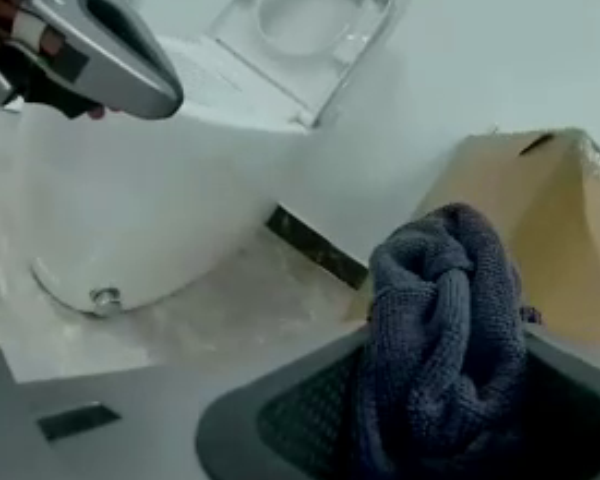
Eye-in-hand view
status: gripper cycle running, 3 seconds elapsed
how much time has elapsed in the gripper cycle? 3 seconds have elapsed.
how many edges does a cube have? a cube has 12 edges.
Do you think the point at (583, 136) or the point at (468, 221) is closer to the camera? point at (468, 221)
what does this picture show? a close-up wrist-camera view of a bunched, dark blue knit-looking cloth by a dark grey textured piece, with a curved white fixture and a tan object behind it.
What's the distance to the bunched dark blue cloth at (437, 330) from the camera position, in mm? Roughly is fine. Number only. 85
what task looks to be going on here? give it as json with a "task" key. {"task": "handling a bunched-up cloth"}
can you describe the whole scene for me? a crumpled dark blue cloth with a knit-like texture sits at the lower right, against a dark grey textured piece. behind it are a tan object and a large curved white fixture with a small shiny round fitting. a grey and black device pokes in at the top left.
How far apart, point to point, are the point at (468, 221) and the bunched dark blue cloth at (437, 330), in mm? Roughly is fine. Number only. 40
